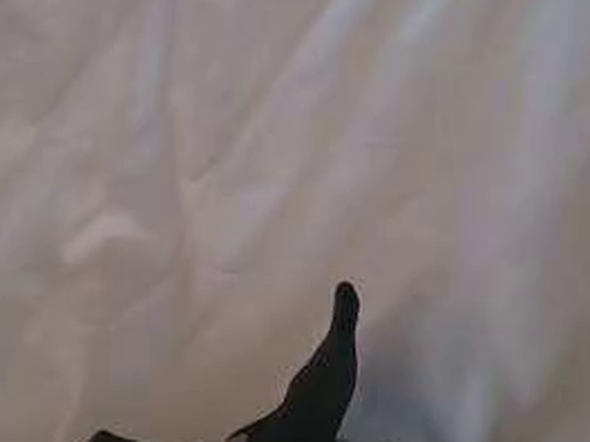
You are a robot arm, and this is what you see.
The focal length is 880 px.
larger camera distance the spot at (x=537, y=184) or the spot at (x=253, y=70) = spot at (x=253, y=70)
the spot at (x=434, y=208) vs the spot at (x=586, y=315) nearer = spot at (x=586, y=315)
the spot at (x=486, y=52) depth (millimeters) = 298
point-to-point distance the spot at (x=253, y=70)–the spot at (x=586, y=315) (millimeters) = 214
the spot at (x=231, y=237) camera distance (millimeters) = 325
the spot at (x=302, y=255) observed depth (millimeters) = 293
